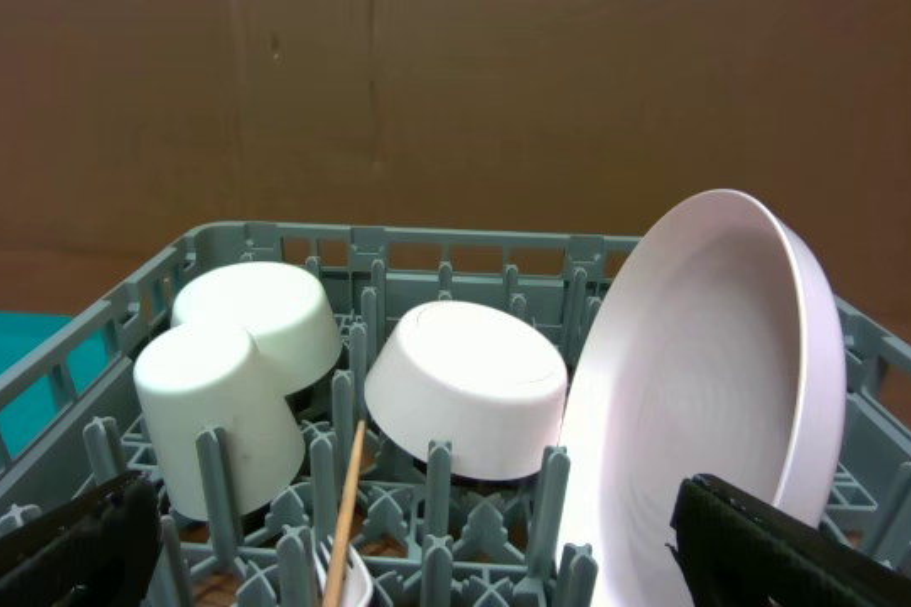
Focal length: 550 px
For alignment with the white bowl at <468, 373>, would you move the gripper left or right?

right

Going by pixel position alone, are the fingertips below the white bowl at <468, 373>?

yes

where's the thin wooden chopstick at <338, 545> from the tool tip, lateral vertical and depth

3.6 cm to the left; 12.9 cm down; 10.5 cm forward

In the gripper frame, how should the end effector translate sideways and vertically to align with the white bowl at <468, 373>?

2.5 cm to the right; 7.7 cm down

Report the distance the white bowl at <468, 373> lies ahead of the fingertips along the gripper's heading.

~16.6 cm

